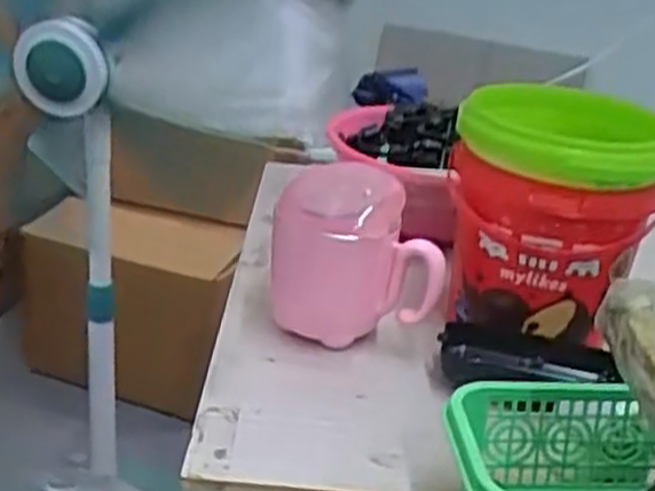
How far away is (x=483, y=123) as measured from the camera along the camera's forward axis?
1.793ft

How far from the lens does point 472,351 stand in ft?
1.826

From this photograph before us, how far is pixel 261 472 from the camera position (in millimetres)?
452

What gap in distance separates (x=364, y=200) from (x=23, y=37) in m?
0.633

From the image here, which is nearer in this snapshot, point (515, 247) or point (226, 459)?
point (226, 459)

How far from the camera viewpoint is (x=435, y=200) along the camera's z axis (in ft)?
2.171

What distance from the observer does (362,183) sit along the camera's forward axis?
0.536 metres

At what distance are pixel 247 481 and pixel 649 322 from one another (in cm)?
21.3

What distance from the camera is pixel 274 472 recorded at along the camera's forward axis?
1.481 feet

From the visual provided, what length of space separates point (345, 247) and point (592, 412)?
16.8 centimetres

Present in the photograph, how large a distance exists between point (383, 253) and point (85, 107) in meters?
0.605

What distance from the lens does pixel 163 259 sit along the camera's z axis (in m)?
1.564

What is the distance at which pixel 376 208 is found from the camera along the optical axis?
1.723 feet

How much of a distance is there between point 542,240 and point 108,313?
840 mm

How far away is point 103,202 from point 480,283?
29.67 inches

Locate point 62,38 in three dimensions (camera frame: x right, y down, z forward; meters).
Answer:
(-0.307, -0.240, 1.045)

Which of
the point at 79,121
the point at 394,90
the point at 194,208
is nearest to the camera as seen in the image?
the point at 394,90

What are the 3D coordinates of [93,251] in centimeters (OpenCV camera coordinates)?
(-32.3, 0.8, 124.4)

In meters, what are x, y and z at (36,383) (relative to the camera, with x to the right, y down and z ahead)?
(-0.572, 0.272, 1.771)

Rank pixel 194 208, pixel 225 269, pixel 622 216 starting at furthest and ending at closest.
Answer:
pixel 194 208
pixel 225 269
pixel 622 216

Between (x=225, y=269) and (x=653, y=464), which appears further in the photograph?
(x=225, y=269)

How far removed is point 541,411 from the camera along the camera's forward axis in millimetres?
439

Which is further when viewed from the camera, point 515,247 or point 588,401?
point 515,247
